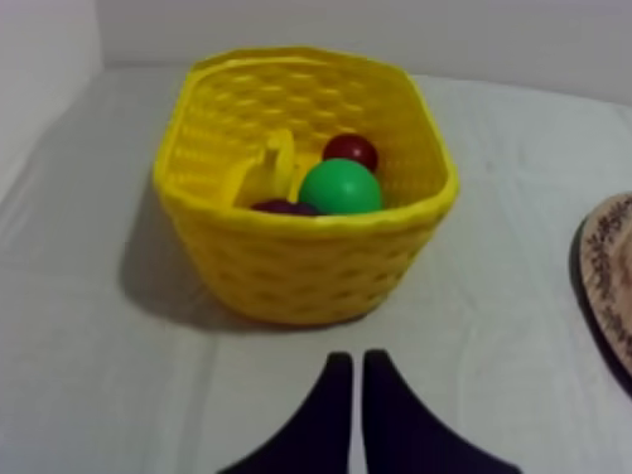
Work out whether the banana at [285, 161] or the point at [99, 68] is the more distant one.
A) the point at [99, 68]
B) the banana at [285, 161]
A) the point at [99, 68]

